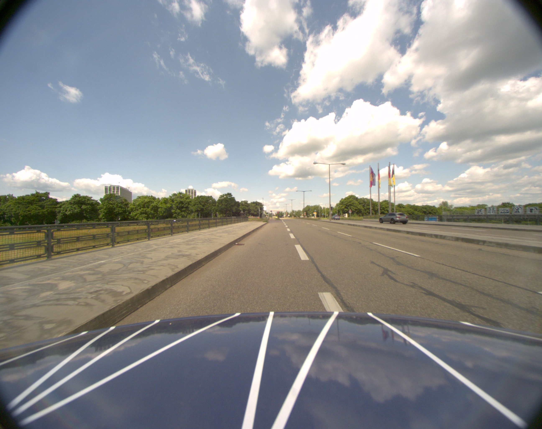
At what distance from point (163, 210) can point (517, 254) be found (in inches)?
3328

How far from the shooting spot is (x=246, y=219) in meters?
39.1

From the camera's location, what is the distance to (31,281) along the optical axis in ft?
14.1

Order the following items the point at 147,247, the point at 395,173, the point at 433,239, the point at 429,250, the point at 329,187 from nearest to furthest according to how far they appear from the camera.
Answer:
the point at 429,250, the point at 147,247, the point at 433,239, the point at 329,187, the point at 395,173

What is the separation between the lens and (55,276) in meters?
4.69

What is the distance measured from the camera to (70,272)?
511cm

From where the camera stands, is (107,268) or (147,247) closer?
(107,268)

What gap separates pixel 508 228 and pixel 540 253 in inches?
725

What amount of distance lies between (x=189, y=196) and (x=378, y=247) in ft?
259

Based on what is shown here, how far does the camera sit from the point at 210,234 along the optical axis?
46.4 ft

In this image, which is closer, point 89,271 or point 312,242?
point 89,271

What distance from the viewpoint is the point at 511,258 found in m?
6.12

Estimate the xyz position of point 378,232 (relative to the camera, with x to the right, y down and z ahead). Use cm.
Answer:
(818, 123, 1466)

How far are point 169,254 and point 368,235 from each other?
1228cm

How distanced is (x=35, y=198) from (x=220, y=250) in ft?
330

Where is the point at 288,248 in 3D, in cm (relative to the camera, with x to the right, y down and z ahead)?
(78, 156, 928)

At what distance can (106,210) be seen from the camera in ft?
238

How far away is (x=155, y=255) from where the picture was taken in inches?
284

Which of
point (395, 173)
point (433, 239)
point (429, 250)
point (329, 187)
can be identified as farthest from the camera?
point (395, 173)

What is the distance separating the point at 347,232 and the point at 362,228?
343 centimetres

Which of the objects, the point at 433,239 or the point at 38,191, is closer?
the point at 433,239

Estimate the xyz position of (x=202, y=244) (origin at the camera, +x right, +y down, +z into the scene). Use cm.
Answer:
(-358, 140, 973)

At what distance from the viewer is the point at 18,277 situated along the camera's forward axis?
462 cm
